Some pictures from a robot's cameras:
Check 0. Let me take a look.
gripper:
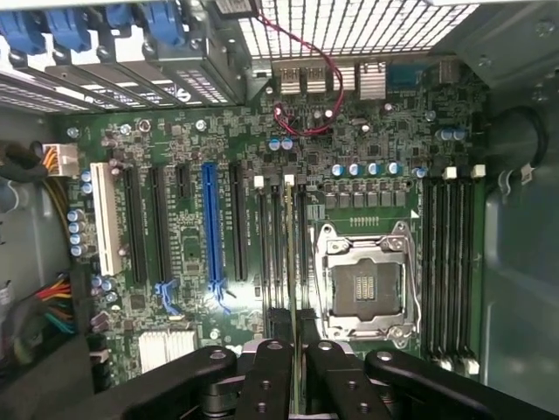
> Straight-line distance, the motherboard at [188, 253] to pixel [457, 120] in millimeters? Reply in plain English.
Straight line: 230mm.
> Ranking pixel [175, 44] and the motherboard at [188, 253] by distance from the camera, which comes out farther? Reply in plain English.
The motherboard at [188, 253], I'd say.
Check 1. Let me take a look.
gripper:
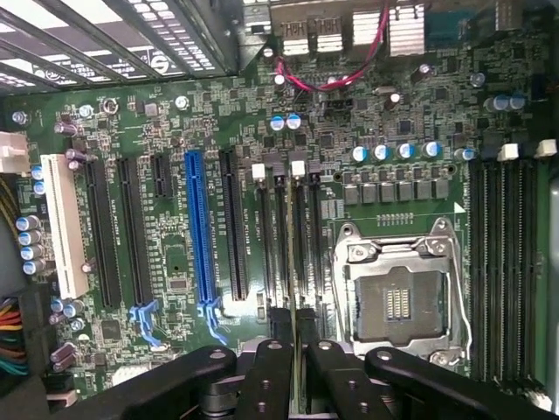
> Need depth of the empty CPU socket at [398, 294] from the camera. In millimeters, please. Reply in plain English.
Its depth is about 209mm.
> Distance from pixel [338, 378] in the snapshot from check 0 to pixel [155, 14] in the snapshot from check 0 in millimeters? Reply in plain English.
~143mm
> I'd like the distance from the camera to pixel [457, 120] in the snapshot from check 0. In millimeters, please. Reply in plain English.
The camera is 254mm from pixel [457, 120] in the snapshot from check 0.
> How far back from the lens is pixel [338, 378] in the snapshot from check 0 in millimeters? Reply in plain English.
Looks like 87mm.
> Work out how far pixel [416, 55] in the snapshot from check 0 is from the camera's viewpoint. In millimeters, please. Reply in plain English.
It's roughly 220mm from the lens.
